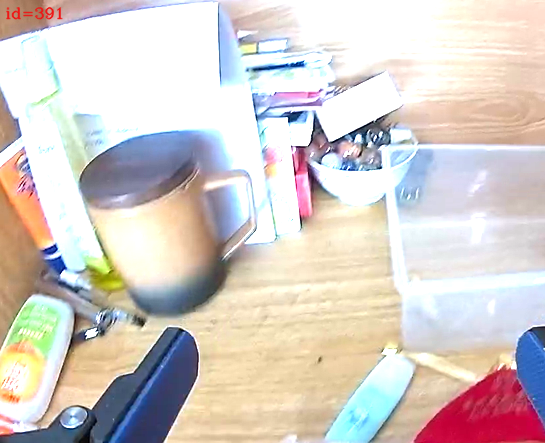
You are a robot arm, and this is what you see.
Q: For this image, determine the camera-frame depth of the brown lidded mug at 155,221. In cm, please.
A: 25.8
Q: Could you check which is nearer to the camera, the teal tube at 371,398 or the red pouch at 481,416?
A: red pouch
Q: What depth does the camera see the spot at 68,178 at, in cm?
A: 27.8
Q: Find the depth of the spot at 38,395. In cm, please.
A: 24.1
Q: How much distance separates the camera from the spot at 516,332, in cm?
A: 21.7
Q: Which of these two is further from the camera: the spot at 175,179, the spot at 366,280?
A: spot at 366,280
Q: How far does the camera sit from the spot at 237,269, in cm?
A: 34.3
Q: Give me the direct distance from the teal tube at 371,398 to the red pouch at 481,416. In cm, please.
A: 6.8
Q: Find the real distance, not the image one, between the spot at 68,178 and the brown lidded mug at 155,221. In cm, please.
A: 8.7
